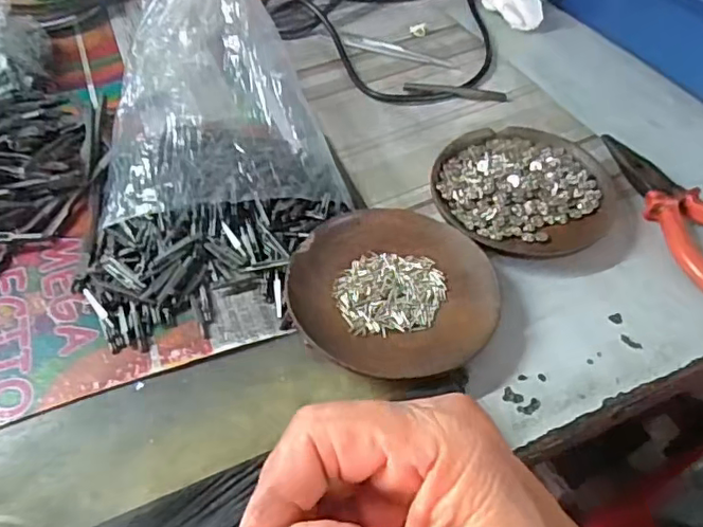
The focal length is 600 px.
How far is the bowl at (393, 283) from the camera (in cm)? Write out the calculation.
Edges: (285, 293), (500, 293)
Physical size ~ 12.1 cm
Size in pixels = 500 - 285 = 215 px
Distance = focal length * physical size / size in pixels = 600 * 12.1 / 215 = 33.8 cm
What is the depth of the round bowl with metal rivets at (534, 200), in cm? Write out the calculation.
Edges: (430, 192), (616, 192)
Physical size ~ 12.2 cm
Size in pixels = 616 - 430 = 186 px
Distance = focal length * physical size / size in pixels = 600 * 12.2 / 186 = 39.4 cm
